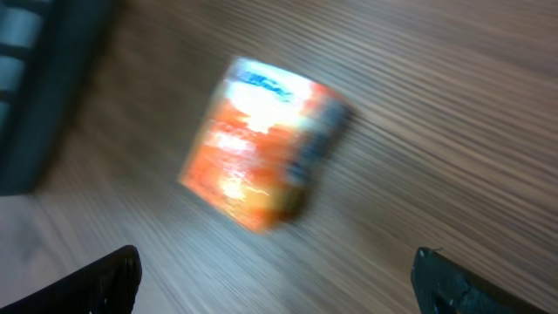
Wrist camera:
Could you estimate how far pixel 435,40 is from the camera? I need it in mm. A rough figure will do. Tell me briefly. Maybe 124 millimeters.
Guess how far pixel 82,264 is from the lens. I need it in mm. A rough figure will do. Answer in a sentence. The depth is 227 millimeters.
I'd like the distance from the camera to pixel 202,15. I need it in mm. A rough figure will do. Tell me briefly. About 188 millimeters from the camera.
